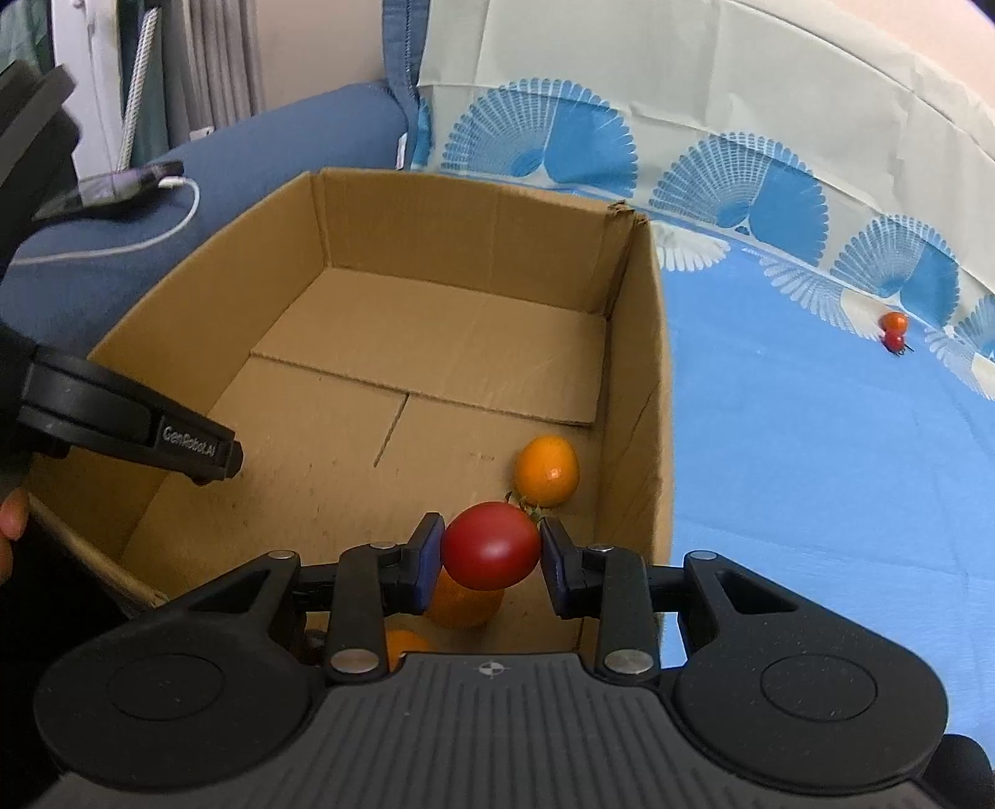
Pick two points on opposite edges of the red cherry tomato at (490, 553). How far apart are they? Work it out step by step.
Physical size ≈ 2.6 cm
Edges: (487, 502), (493, 590)
Apparent size = √((493 − 487)² + (590 − 502)²) = 88 px
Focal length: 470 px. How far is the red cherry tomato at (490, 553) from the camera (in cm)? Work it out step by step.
Distance = focal length × physical size ÷ apparent size = 470 × 2.6 ÷ 88 = 13.9 cm
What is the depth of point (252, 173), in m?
0.338
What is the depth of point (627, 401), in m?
0.246
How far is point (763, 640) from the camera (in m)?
0.056
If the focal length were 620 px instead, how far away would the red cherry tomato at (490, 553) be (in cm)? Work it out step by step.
Distance = focal length × physical size ÷ apparent size = 620 × 2.6 ÷ 88 = 18.3 cm
